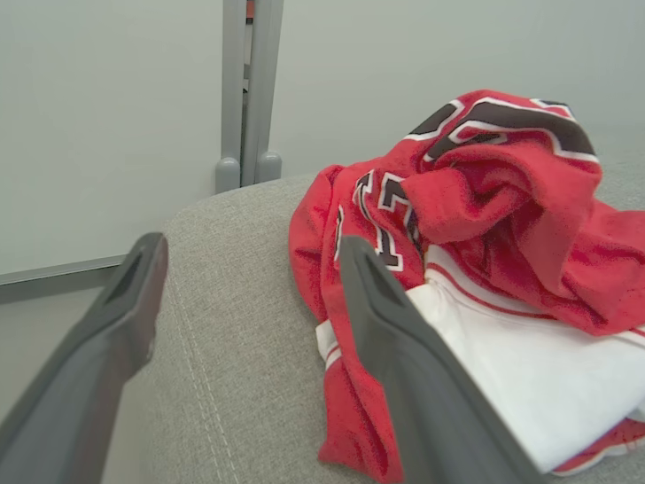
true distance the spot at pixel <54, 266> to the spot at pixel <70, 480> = 27 inches.
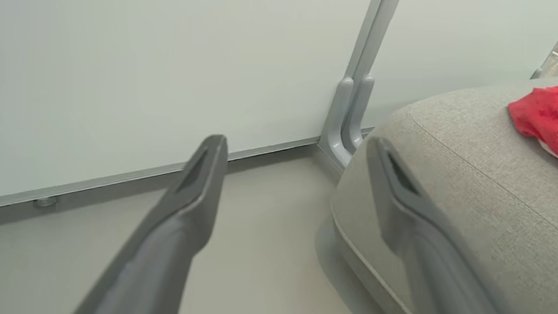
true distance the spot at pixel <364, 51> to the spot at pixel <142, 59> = 18 inches.
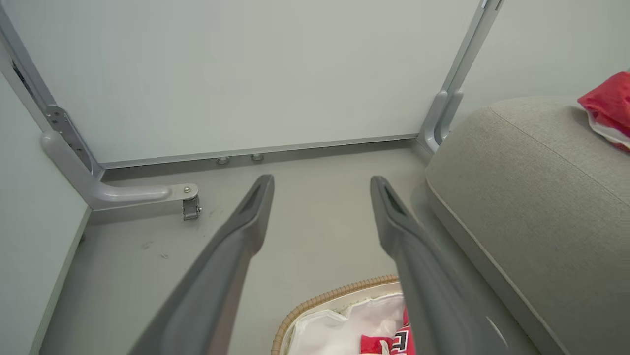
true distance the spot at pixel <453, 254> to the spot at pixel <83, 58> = 35 inches.
